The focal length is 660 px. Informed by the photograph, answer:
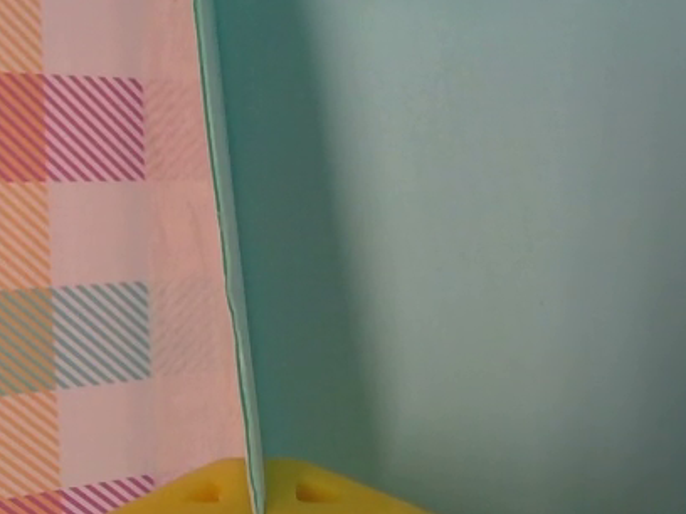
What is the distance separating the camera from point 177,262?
0.464 m

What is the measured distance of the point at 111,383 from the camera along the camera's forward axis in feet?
1.819

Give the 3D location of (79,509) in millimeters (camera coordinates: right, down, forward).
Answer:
(-228, 220, 549)

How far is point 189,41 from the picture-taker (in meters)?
0.419

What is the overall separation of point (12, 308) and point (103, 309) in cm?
7.4

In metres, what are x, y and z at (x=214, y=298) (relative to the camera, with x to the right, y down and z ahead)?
(-0.079, 0.025, 0.399)

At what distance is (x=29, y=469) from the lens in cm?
52.6

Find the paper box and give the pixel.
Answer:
(485, 178)

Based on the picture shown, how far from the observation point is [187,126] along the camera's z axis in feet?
1.408

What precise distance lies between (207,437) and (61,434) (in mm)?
190

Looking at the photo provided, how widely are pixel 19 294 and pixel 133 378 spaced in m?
0.122

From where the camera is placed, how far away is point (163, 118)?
0.477 meters

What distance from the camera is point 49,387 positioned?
1.735 ft

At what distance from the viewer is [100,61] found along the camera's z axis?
52.8 cm

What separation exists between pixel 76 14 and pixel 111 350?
28.4 cm
